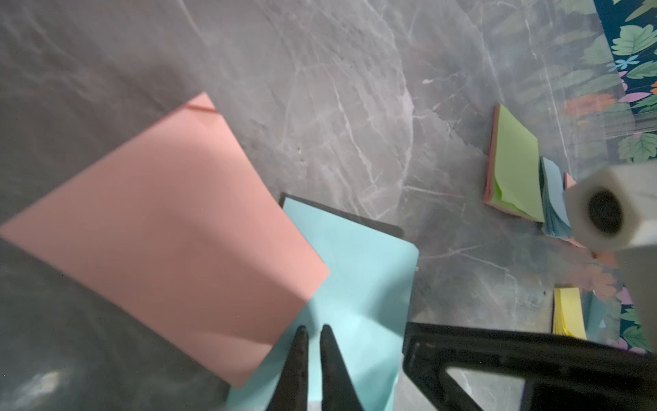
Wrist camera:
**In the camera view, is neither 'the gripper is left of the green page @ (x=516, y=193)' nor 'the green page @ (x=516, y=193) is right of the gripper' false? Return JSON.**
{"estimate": "yes"}

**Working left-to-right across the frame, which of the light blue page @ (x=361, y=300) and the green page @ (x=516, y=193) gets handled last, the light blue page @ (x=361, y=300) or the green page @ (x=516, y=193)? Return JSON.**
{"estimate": "the green page"}

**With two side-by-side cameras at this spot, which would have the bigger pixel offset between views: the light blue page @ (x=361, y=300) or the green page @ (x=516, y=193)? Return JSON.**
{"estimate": "the light blue page"}

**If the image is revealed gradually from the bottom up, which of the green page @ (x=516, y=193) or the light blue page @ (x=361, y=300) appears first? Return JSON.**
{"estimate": "the light blue page"}

